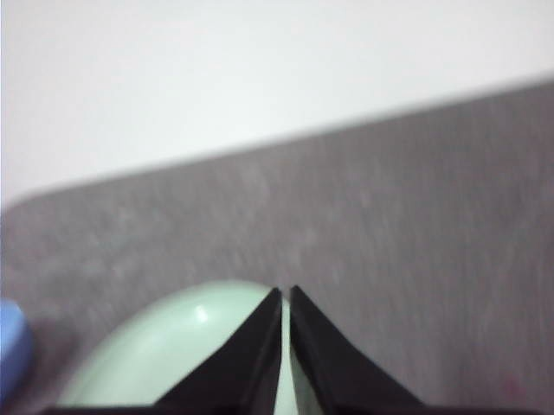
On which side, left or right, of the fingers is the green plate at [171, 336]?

Left

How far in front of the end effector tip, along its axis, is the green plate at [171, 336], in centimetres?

19.3cm

